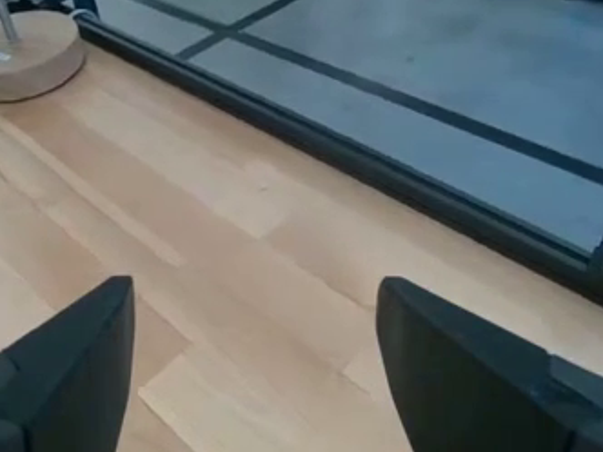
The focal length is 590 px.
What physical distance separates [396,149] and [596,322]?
1.568m

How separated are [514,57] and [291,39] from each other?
844 millimetres

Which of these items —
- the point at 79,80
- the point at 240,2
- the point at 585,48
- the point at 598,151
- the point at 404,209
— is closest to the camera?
the point at 404,209

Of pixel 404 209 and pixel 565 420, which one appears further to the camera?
pixel 404 209

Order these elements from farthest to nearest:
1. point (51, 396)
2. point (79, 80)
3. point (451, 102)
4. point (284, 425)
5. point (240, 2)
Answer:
1. point (240, 2)
2. point (451, 102)
3. point (79, 80)
4. point (284, 425)
5. point (51, 396)

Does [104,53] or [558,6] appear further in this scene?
[558,6]

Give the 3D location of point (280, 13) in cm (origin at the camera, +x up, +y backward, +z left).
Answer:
(92.3, -255.3, 9.6)

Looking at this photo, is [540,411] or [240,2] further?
[240,2]

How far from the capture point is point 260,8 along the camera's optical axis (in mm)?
2596

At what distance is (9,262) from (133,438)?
17.5cm

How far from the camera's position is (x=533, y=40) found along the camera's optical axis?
2.434 m

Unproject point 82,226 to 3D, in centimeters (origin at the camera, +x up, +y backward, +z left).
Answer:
(0.0, -44.0, 17.0)

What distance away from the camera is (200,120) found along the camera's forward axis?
538 mm

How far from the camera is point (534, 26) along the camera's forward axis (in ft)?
8.255

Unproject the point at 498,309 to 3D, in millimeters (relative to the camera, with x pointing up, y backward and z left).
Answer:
(-53, -402, -123)

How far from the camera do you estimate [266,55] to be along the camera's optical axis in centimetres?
231.1

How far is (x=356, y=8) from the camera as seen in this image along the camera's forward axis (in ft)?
8.533

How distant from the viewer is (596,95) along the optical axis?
217.8cm

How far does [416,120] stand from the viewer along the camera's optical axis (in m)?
2.039

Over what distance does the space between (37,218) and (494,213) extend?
1.127 feet

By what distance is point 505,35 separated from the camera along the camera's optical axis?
245.4 cm

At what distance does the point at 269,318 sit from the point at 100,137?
0.829 ft

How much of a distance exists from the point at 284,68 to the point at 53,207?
1.893 m
